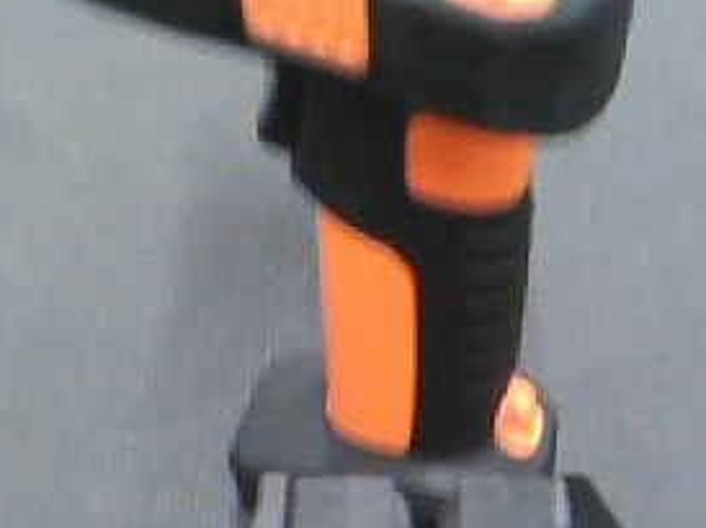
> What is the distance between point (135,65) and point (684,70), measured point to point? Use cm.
20.3 cm
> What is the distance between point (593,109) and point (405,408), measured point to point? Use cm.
9.9 cm
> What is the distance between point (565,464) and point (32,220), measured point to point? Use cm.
18.3 cm
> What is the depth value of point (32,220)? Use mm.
403 mm
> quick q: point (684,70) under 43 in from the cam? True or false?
true
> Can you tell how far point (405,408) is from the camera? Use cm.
29.3 cm
